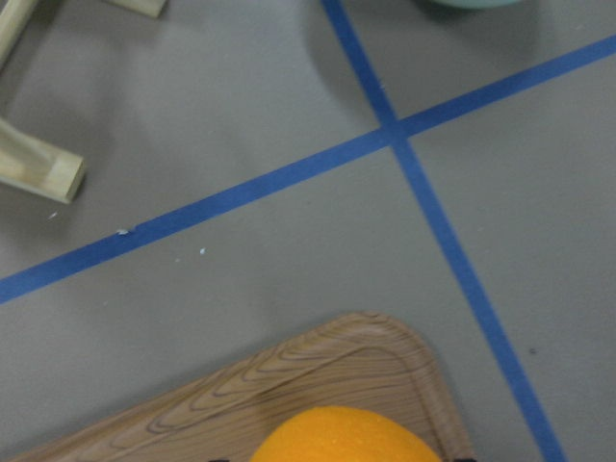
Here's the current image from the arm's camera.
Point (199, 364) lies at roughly 19.0 centimeters from the camera.
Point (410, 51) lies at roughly 23.0 centimeters from the camera.
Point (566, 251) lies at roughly 21.9 centimeters from the camera.
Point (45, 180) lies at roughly 18.1 centimeters from the camera.
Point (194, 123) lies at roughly 21.1 centimeters from the camera.
